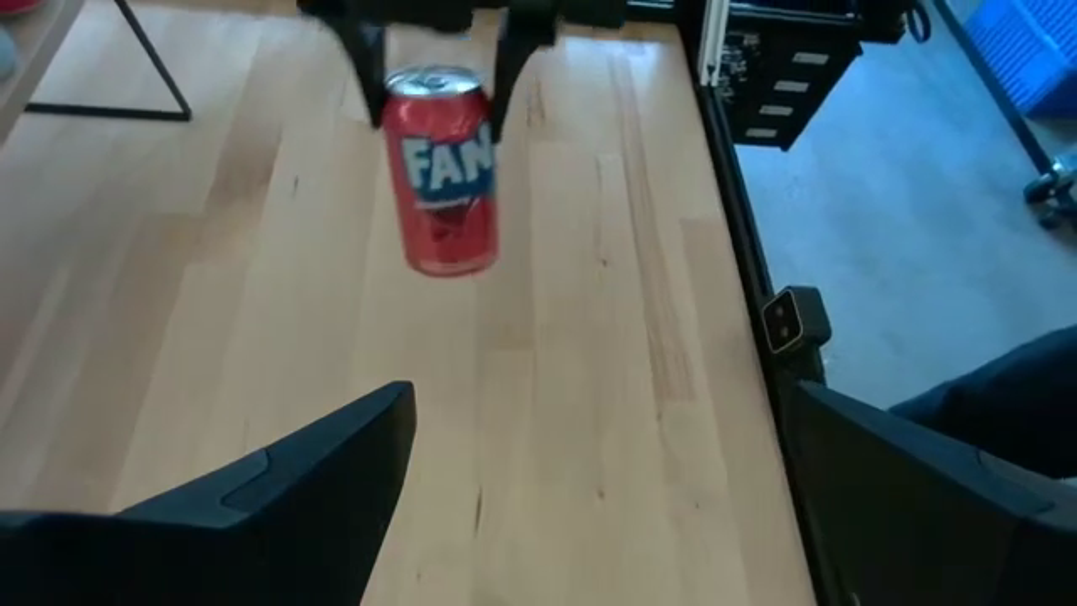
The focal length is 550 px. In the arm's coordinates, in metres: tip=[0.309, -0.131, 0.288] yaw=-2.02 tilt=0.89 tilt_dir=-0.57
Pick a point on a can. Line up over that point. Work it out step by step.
Can: pixel (441, 169)
Spot straight below the gripper: (497, 561)
Offset right in the picture: about -0.051 m
Offset up in the picture: about 0.183 m
Picture right, in the arm's axes = (cos(yaw), sin(yaw)) = (cos(-2.02), sin(-2.02)) = (-0.434, -0.901)
Picture up, in the arm's axes = (-sin(yaw), cos(yaw)) = (0.901, -0.434)
Move = offset right * picture right + offset up * picture up = -0.051 * (-0.434, -0.901) + 0.183 * (0.901, -0.434) = (0.187, -0.033) m
Goal = tip + move = (0.309, -0.131) + (0.187, -0.033) = (0.496, -0.164) m
Distance to move = sqrt(0.187^2 + (-0.033)^2) = 0.190 m
Lined up already (within 0.02 m)? 0.190 >= 0.02, so no
